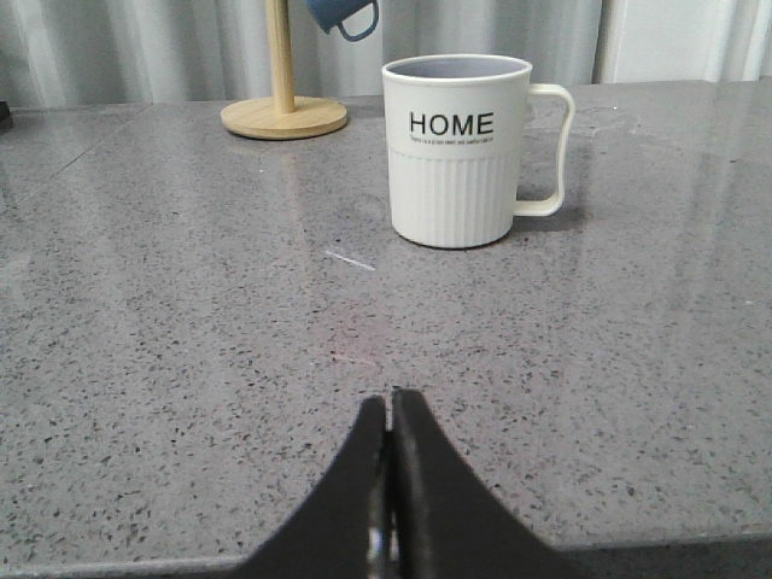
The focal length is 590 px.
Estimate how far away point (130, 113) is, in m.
0.671
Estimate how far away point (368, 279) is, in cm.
31.9
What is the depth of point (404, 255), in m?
0.343
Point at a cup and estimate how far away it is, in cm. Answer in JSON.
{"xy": [465, 150], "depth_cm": 31.8}
